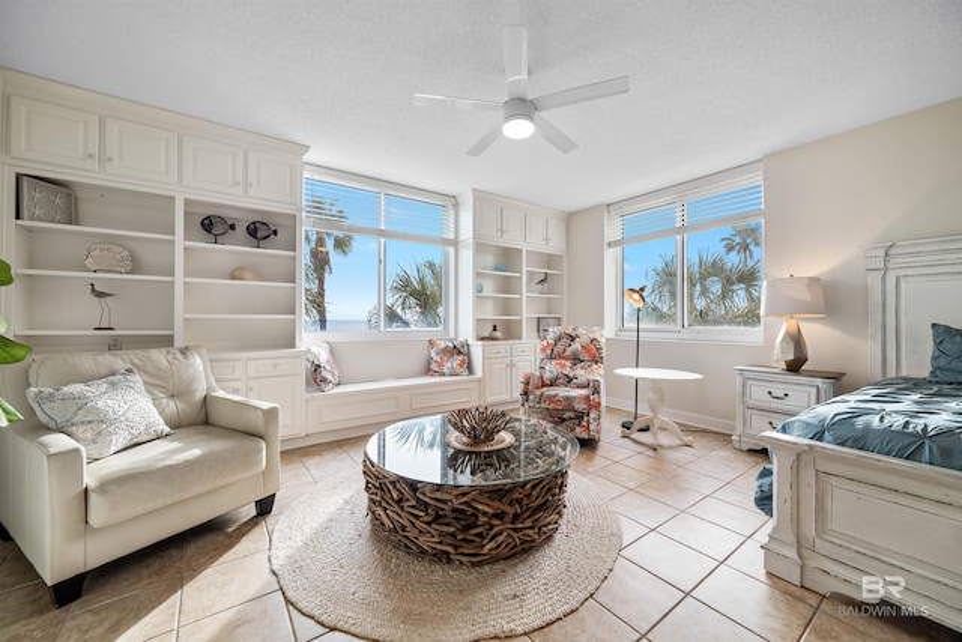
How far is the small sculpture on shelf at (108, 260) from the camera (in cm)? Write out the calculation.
Opposite edges: (84, 256), (133, 260)
Real size ≈ 34.5 cm
Size in pixels = sqrt((133 - 84)^2 + (260 - 256)^2) = 49 px
Focal length ≈ 390 px
Depth = focal length * real size / size in pixels = 390 * 34.5 / 49 = 274.6 cm
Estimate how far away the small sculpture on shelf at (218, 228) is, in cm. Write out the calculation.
Opposite edges: (199, 221), (236, 229)
Real size ≈ 30.0 cm
Size in pixels = sqrt((236 - 199)^2 + (229 - 221)^2) = 38 px
Depth = focal length * real size / size in pixels = 390 * 30.0 / 38 = 307.9 cm
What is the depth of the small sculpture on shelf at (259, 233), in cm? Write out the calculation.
Opposite edges: (245, 226), (278, 234)
Real size ≈ 28.2 cm
Size in pixels = sqrt((278 - 245)^2 + (234 - 226)^2) = 34 px
Depth = focal length * real size / size in pixels = 390 * 28.2 / 34 = 323.5 cm
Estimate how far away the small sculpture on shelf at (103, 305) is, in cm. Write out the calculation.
Opposite edges: (94, 282), (98, 330)
Real size ≈ 34.1 cm
Size in pixels = sqrt((98 - 94)^2 + (330 - 282)^2) = 48 px
Depth = focal length * real size / size in pixels = 390 * 34.1 / 48 = 277.1 cm
